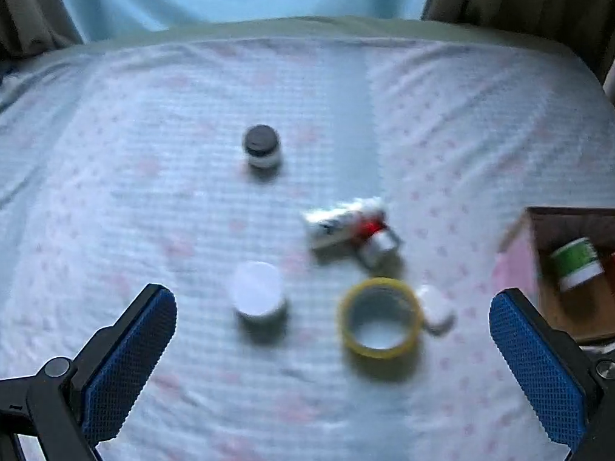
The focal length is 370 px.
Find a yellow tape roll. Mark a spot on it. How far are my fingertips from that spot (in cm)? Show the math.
Where the fingertips would meet: pixel (330, 291), depth ≈ 13.1 cm
Yellow tape roll: pixel (379, 298), depth ≈ 44.6 cm
Forward = object depth - fingertip depth = 44.6 - 13.1 = 31.5 cm
Right of the fingertips ≈ 6.1 cm
Down from the fingertips ≈ 9.4 cm
Straight-line distance = sqrt(forward^2 + right^2 + down^2) = sqrt(31.5^2 + 6.1^2 + 9.4^2) = 33.4 cm
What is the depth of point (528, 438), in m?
0.333
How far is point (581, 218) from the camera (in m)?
0.397
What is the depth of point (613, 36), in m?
0.674
